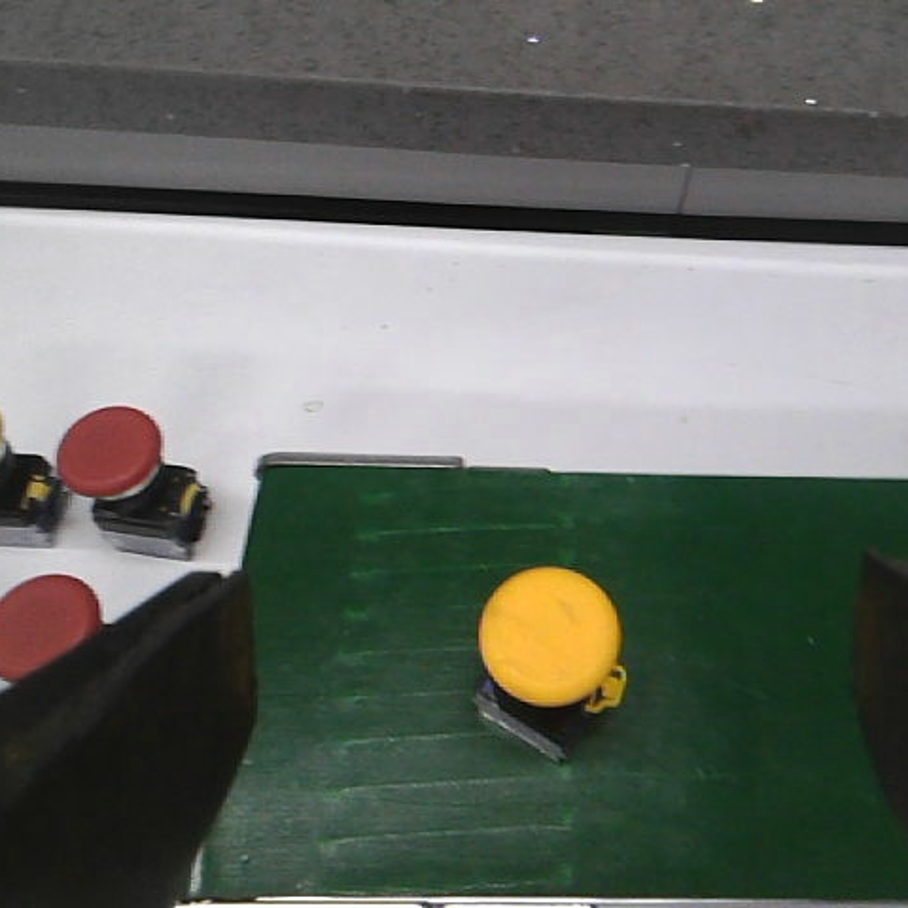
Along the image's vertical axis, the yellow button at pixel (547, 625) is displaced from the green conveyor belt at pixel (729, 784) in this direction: up.
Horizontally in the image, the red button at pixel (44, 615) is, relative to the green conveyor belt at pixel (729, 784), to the left.
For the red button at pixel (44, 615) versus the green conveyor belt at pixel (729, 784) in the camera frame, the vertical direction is up.
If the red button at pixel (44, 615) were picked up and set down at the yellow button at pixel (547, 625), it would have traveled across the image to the right.
